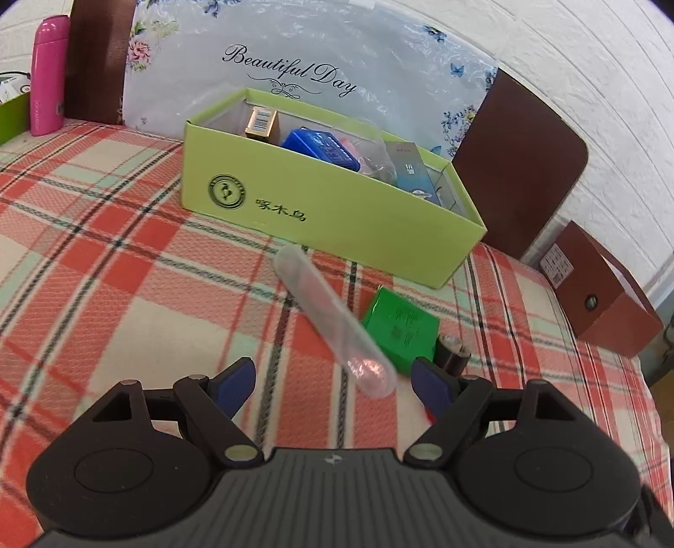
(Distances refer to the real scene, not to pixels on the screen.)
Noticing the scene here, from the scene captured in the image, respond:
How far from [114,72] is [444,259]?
1.703 ft

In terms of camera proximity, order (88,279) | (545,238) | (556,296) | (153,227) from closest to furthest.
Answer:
(88,279), (153,227), (556,296), (545,238)

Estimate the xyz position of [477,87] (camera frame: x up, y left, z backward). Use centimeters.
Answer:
(25.1, -18.3, -30.8)

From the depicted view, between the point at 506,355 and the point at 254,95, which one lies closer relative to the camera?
the point at 506,355

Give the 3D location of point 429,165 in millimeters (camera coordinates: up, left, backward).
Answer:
(157, -126, -374)

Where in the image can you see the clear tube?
[332,312]

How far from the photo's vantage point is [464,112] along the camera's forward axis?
1.100 feet

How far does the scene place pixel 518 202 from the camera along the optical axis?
41.0cm

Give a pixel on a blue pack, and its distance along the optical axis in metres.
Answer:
(319,147), 0.245 metres

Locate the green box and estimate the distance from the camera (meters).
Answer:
[328, 211], 0.264 meters

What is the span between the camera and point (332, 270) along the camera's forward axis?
0.938 ft

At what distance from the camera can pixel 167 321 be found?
0.642 feet

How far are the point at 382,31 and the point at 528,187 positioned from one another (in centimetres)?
30.4

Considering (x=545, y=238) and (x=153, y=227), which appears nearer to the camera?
(x=153, y=227)

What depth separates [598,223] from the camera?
0.434 metres

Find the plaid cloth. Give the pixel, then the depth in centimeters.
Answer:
(105,253), 20.7 centimeters

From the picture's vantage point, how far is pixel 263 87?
0.333 metres

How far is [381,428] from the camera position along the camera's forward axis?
0.651 ft

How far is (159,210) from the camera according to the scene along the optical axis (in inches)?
10.14

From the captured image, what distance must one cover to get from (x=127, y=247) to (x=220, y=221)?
0.300ft

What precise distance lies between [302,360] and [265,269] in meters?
0.087
